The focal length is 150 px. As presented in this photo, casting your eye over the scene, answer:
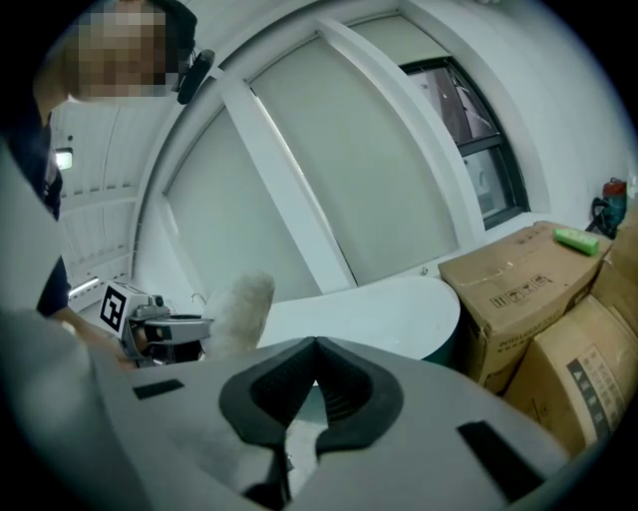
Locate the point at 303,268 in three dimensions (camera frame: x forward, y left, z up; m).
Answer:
(1.142, 0.130, -0.074)

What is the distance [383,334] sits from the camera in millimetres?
597

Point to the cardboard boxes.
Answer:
[528, 280]

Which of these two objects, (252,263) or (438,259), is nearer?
(438,259)

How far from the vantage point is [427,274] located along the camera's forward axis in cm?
79.9

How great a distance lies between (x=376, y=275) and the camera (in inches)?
40.61

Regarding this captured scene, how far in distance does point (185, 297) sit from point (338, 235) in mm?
2091

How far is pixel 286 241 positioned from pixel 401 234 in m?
0.804

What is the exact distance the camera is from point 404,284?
0.707 meters

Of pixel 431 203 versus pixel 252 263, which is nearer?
pixel 431 203

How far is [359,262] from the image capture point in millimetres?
1033

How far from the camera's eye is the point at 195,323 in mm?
153

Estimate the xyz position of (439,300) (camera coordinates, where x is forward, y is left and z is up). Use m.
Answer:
(0.479, -0.451, -0.159)

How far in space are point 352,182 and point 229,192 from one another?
1.006m

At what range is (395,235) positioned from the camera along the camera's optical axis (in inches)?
36.10

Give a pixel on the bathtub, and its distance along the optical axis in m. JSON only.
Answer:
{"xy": [369, 304], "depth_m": 0.771}

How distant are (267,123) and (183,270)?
177.6 centimetres

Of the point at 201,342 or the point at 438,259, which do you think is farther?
the point at 438,259

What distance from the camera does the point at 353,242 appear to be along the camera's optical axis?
1.002 metres
